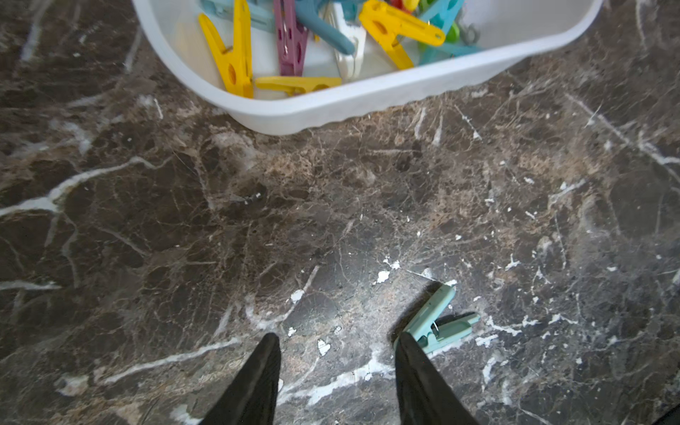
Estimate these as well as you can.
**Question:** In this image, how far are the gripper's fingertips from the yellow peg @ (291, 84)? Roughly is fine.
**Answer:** 0.14 metres

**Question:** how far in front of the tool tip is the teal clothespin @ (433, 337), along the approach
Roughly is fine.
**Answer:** 0.05 metres

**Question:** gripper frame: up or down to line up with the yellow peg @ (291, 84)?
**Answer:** up

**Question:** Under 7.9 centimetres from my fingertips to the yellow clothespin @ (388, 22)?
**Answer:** no

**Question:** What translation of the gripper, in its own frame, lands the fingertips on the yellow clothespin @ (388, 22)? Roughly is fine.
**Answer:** 0.03 metres right, 0.12 metres up and 0.12 metres forward

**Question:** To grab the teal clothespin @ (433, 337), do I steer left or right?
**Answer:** right

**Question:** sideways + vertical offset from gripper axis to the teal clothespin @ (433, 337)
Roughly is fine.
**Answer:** 0.07 metres right and 0.06 metres down

